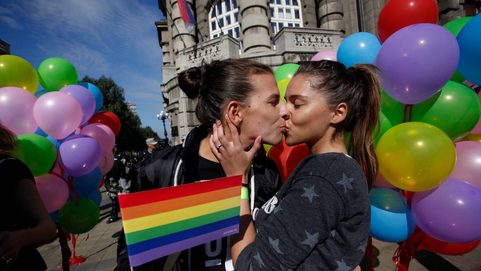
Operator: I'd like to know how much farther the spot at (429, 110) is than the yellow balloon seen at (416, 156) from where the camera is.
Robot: approximately 14.1 cm
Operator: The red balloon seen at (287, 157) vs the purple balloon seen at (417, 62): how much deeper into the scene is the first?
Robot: approximately 24.2 cm
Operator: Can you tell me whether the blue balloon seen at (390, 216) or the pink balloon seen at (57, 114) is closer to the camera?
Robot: the blue balloon
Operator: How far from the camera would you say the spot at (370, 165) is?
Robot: approximately 86.3 cm
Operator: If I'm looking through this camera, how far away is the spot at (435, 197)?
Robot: approximately 95.7 cm
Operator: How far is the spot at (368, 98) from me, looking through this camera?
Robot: approximately 82.4 cm
